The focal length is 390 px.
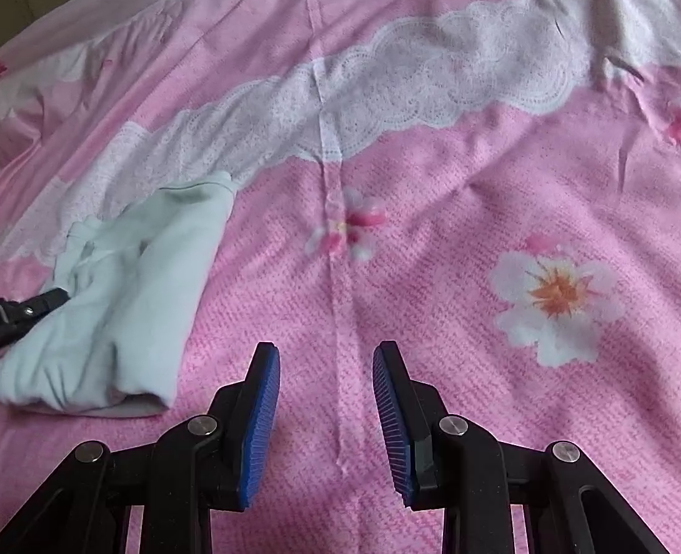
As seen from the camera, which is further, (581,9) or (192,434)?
(581,9)

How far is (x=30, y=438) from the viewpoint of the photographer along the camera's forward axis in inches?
6.61

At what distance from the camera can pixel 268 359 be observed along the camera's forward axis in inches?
4.27

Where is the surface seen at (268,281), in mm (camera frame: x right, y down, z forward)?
(-39, 2, 210)

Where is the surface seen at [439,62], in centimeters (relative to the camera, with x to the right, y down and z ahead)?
(7.9, -16.4, 25.8)

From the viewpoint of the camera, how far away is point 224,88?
330 millimetres

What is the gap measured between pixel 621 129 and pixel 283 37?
328 mm

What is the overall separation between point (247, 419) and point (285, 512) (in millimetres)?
77

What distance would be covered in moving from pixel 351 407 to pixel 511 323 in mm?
79

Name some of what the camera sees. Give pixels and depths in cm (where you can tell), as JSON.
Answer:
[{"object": "garment", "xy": [145, 307]}, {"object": "bed cover", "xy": [507, 164], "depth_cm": 20.7}]

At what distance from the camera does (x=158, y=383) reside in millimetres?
159

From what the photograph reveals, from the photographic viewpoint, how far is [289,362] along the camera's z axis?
0.592 ft

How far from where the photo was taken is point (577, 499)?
0.171 ft

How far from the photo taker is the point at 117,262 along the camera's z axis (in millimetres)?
231

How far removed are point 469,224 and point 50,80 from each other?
0.669 metres

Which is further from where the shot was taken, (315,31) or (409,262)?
(315,31)

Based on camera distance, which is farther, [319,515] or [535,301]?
[535,301]

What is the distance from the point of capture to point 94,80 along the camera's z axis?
432mm
